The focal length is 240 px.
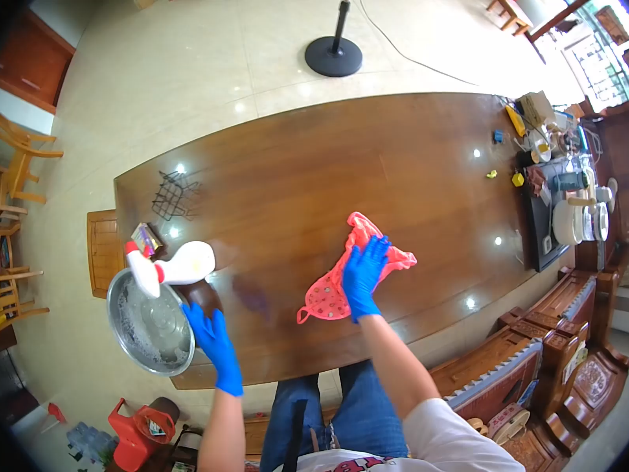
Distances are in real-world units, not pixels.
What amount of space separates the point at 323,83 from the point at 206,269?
108.6cm

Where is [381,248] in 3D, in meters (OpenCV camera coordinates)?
(0.155, 0.030, 0.546)

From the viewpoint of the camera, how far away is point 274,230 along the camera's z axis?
0.57 m

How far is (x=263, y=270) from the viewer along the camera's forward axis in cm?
58.5

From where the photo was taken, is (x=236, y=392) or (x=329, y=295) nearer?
(x=236, y=392)

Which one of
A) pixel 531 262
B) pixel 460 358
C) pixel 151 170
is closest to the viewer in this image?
pixel 151 170

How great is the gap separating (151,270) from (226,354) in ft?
0.63

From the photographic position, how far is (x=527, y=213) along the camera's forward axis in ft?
1.94

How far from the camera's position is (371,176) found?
56.3 cm

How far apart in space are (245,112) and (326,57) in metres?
0.55

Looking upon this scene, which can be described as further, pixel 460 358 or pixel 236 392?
pixel 460 358

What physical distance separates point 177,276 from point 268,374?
369mm

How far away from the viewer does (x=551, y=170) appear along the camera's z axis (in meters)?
0.56

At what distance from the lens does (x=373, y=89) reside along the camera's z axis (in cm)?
110.6

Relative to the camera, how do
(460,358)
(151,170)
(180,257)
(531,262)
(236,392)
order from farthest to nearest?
(460,358) > (531,262) > (151,170) > (180,257) > (236,392)

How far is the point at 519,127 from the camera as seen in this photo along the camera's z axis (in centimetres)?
56.7

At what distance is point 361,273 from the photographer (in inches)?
19.66

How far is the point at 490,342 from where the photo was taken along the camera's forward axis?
1007 mm

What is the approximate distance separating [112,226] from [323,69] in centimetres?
126.7

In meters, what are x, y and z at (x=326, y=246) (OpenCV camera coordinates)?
(0.028, 0.025, 0.581)

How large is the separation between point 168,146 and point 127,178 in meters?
0.63

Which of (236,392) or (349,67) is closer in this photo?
(236,392)

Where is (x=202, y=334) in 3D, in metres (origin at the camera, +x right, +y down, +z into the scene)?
(-0.200, 0.176, 0.373)
